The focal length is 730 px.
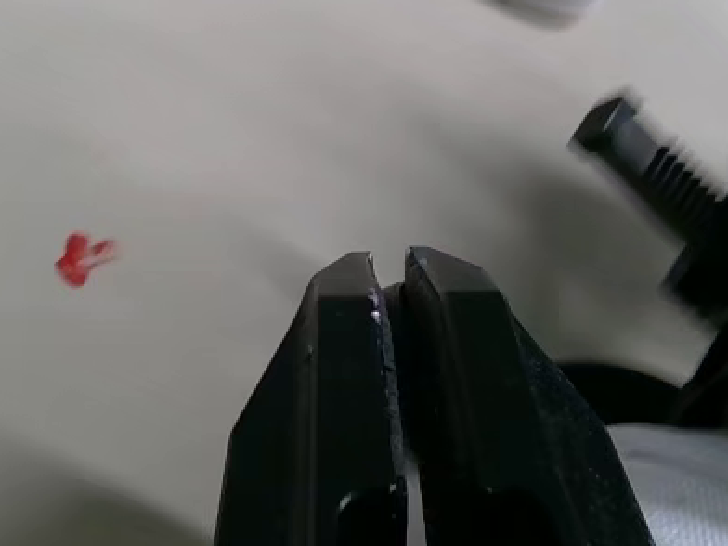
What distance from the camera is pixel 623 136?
15.6 centimetres

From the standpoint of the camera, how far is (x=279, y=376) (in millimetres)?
73

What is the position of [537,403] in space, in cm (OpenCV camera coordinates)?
(1.6, 1.2, 6.8)

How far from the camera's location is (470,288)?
79 millimetres

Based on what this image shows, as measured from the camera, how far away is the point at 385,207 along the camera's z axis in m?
0.195

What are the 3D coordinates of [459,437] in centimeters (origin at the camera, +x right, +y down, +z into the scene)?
(0.8, 1.4, 6.4)

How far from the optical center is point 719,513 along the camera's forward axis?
4.06 inches

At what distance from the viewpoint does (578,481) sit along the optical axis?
0.064 metres

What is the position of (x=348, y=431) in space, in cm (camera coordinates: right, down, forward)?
(-0.1, 1.3, 6.3)

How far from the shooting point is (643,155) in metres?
0.158

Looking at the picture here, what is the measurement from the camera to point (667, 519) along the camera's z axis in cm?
9.8

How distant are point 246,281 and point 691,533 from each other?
0.099 metres

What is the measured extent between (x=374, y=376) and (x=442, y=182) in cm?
14.7

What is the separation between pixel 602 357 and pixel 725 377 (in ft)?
0.153

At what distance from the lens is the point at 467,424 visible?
0.212 ft
